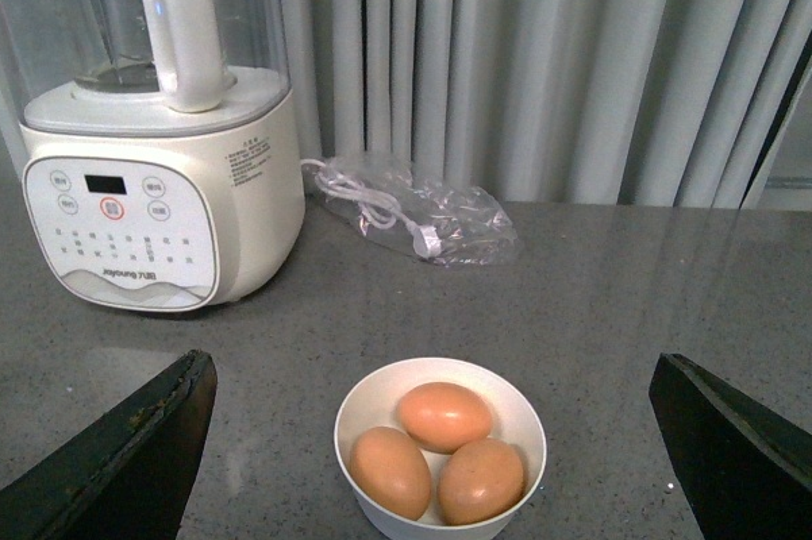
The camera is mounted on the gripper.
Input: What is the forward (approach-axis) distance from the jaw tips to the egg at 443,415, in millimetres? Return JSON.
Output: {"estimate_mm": 153}
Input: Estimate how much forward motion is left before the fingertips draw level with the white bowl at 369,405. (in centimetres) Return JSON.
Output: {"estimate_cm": 16.5}
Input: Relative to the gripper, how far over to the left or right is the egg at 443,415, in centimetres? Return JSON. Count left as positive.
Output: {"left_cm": -2.9}
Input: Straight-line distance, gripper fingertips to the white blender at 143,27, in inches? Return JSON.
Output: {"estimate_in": 15.9}
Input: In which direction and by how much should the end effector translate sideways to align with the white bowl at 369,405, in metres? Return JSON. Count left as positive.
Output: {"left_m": 0.016}
